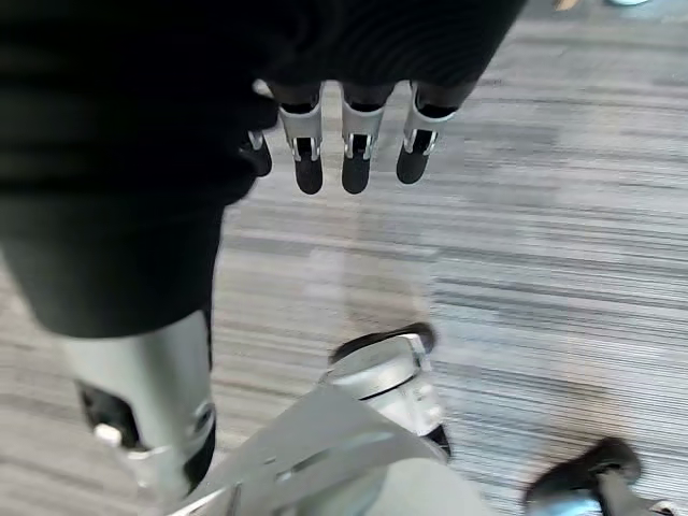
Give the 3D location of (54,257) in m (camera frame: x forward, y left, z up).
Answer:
(0.063, 0.055, 0.003)

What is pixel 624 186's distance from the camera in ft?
1.76

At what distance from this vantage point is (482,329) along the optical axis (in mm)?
564

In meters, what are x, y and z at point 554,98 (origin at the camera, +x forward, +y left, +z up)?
(0.549, -0.371, 0.293)

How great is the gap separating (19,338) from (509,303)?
1052 mm

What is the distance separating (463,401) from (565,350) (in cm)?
18.9

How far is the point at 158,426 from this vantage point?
0.347ft

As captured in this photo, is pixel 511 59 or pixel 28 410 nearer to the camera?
pixel 511 59

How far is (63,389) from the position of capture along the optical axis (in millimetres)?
732

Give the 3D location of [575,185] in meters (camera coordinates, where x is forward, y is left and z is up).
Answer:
(0.550, -0.407, 0.145)

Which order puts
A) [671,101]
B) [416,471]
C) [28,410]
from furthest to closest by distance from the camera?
[28,410], [671,101], [416,471]

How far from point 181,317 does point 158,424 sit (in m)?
0.05

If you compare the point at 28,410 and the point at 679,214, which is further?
the point at 28,410

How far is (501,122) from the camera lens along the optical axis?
56.2cm

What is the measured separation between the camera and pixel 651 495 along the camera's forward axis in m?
0.54

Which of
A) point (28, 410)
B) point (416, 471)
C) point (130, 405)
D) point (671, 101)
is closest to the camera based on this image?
point (130, 405)

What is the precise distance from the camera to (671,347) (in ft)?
1.73

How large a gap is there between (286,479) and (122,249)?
0.14 meters

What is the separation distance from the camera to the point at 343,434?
17.5cm

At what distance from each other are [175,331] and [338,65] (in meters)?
0.08

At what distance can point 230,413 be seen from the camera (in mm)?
658

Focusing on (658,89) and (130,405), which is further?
(658,89)

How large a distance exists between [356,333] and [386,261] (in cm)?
14.6
